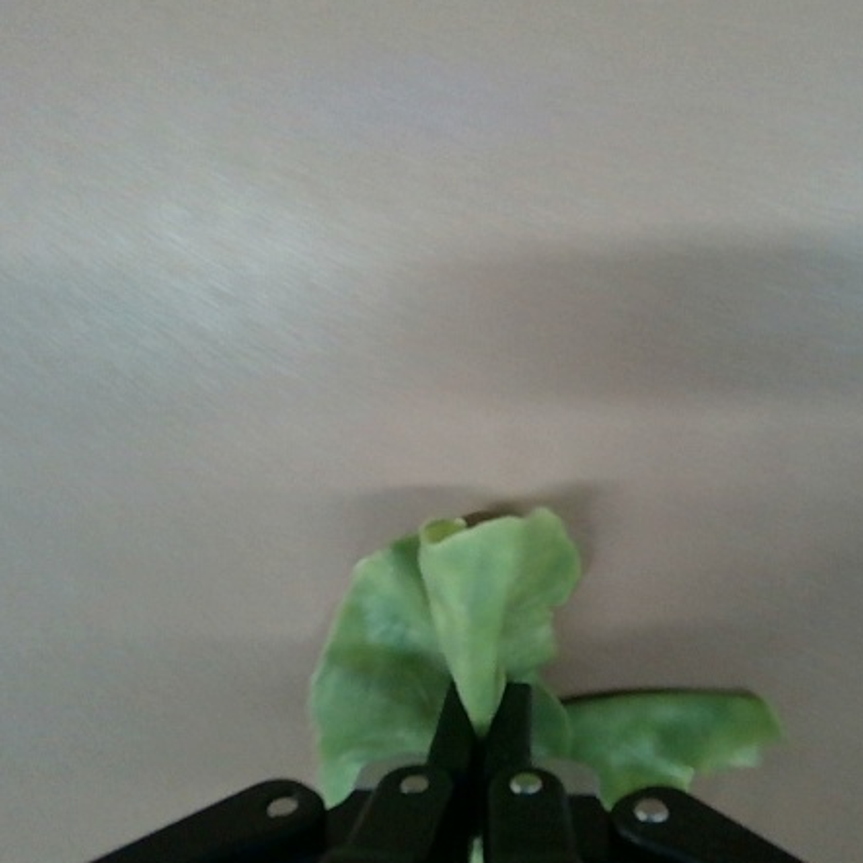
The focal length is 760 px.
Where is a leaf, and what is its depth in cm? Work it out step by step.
Pixel: (657, 737)
Edges: (571, 755), (778, 725)
Size in the image = sqrt((778 - 571)^2 + (755 - 725)^2) = 209 px
Real size: about 4.6 cm
Distance from the camera = focal length * real size / size in the image = 760 * 4.6 / 209 = 16.7 cm
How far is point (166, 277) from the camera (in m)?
0.150
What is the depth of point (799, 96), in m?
0.143
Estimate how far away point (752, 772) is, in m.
0.172
